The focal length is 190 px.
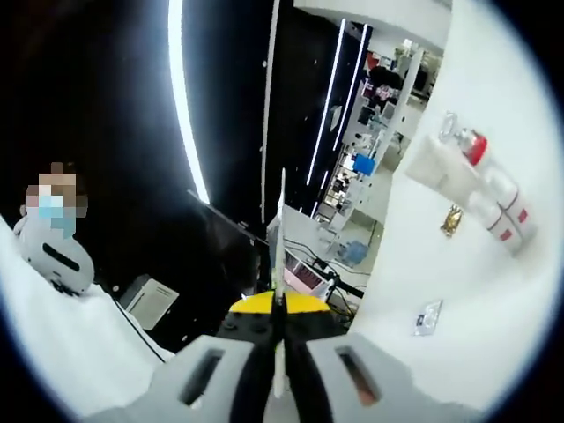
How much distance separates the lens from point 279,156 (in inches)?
154.55

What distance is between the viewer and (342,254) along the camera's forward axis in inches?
146.75

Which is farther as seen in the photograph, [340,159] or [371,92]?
[340,159]

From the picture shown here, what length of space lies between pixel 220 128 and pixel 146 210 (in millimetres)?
1396

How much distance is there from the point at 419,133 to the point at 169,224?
269.1cm

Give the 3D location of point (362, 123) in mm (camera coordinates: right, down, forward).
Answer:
(2502, -2641, 4816)

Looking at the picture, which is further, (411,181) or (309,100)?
(309,100)

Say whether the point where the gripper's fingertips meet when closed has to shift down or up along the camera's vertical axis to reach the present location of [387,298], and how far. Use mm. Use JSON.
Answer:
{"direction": "down", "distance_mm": 179}

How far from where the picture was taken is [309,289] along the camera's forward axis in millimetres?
777

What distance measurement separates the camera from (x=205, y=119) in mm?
1908

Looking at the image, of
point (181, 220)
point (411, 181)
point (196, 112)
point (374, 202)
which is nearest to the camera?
point (411, 181)

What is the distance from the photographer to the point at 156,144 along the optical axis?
1.507m

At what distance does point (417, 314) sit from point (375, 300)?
0.237 metres

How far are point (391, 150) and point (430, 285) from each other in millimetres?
3322

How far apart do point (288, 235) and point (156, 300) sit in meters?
3.490

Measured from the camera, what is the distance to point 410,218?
0.506 meters

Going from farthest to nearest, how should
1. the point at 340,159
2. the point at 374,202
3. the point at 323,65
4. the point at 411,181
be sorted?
the point at 340,159 → the point at 323,65 → the point at 374,202 → the point at 411,181

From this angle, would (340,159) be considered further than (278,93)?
Yes

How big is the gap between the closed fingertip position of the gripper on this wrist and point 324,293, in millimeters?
586

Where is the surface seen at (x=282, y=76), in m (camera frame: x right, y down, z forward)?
(0.030, -2.272, 2.539)

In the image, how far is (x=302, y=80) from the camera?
9.928ft

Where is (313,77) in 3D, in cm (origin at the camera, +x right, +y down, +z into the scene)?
(70.3, -287.5, 319.6)

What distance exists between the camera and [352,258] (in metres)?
3.444

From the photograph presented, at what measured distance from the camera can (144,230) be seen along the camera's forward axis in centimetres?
181.5

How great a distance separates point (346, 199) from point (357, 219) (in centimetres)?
79.4

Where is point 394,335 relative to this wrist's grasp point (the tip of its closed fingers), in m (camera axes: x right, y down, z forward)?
(0.218, 0.198, 0.128)

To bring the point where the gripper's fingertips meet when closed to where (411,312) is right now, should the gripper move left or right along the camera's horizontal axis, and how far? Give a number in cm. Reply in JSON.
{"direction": "right", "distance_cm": 24.5}
